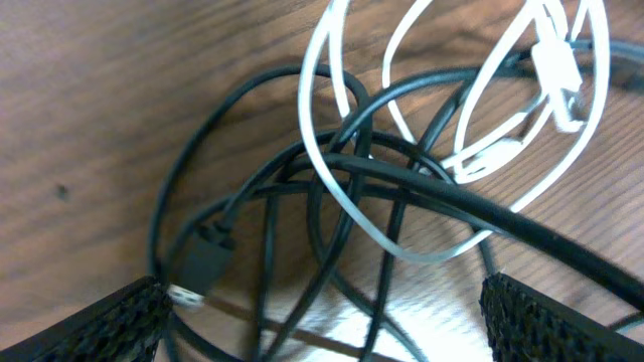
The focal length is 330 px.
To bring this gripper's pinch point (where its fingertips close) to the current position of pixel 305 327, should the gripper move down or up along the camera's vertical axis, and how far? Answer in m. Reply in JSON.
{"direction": "down", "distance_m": 0.028}

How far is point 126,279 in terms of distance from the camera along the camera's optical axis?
0.443 ft

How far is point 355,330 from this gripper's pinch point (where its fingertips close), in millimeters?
56

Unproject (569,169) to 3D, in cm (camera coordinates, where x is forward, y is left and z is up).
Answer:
(15.8, -11.9, 0.6)

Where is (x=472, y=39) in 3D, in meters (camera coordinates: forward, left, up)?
(0.162, -0.073, 0.071)

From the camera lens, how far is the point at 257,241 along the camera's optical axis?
14.1 cm

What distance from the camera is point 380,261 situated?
14.4 cm

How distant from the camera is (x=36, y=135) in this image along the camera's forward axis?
0.139 meters

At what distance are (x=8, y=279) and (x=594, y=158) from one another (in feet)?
0.879

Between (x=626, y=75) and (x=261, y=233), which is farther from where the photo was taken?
(x=626, y=75)

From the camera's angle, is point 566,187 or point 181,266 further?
point 566,187

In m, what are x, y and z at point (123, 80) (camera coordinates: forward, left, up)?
(0.145, 0.091, 0.045)

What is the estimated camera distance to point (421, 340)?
0.142 m

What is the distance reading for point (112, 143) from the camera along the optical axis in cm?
14.2

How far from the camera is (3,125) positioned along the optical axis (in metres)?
0.139

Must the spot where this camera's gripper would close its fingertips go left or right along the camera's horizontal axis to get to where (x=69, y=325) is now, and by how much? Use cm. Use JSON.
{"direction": "left", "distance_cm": 5.0}

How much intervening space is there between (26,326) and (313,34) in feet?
0.569

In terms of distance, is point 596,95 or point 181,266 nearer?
point 181,266

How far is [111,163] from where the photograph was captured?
141mm

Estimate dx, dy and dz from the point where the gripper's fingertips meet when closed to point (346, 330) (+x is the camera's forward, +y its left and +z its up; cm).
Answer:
(4.4, -1.0, -3.0)

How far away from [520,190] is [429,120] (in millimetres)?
55

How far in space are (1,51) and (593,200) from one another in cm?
28.1

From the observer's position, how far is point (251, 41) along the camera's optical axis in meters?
0.153

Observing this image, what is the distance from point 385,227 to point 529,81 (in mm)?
104

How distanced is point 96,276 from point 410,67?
0.167 metres
